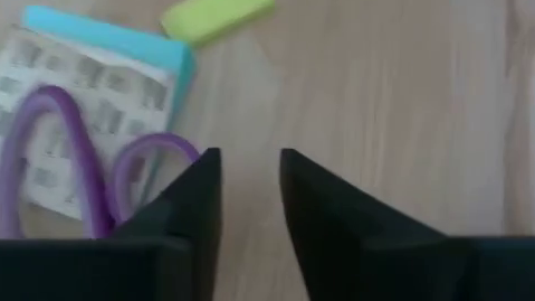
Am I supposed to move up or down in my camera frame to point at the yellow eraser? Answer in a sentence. I'd say up.
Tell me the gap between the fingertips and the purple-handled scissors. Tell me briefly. My estimate: 5.7 cm.
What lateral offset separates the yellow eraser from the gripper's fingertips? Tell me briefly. Something like 0.5 cm left.
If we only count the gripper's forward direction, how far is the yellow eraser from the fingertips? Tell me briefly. About 7.1 cm along the axis.
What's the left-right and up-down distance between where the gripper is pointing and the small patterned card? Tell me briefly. Roughly 4.9 cm left and 1.2 cm up.
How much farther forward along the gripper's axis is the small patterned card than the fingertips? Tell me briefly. About 3.9 cm along the axis.
